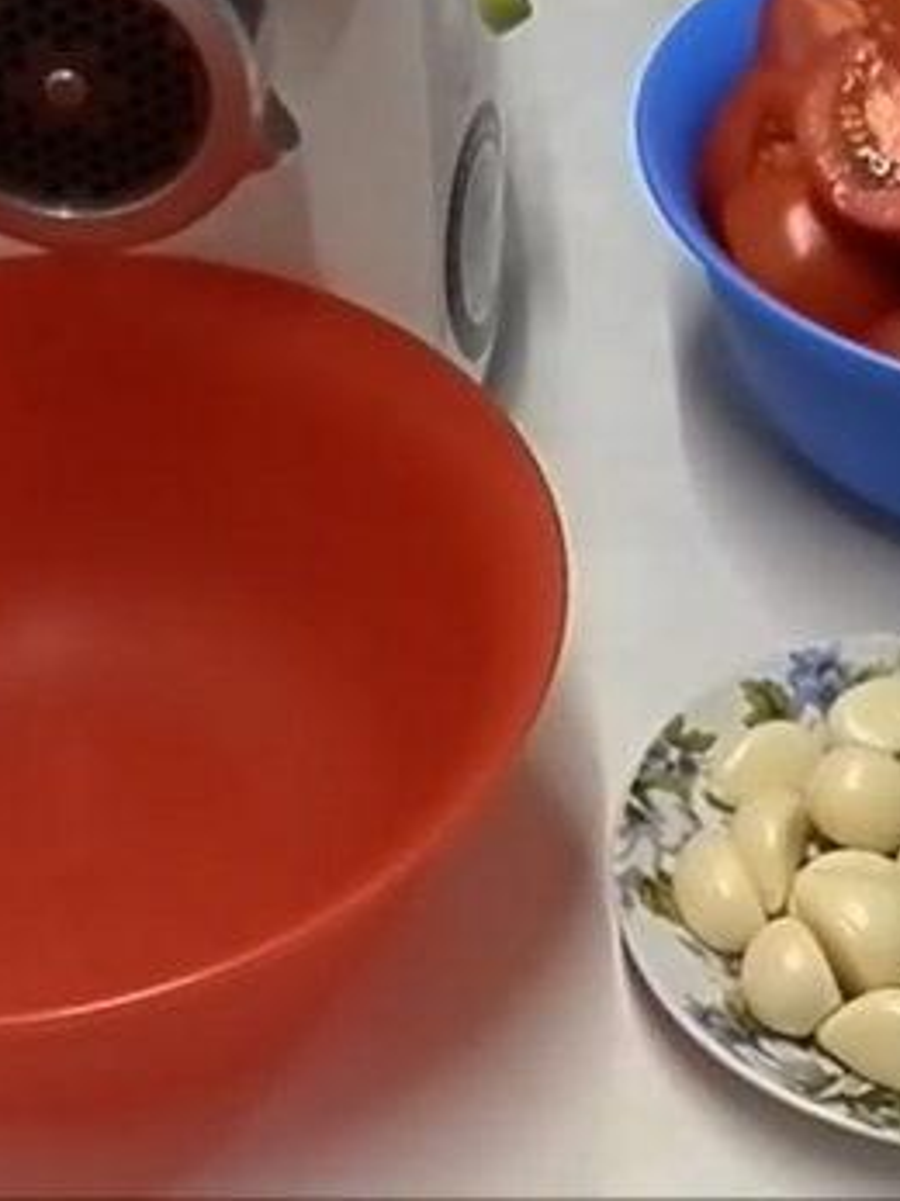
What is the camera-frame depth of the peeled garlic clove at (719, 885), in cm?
56.1
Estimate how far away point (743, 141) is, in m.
0.685
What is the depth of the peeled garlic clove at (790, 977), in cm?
54.3
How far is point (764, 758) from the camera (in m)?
0.591
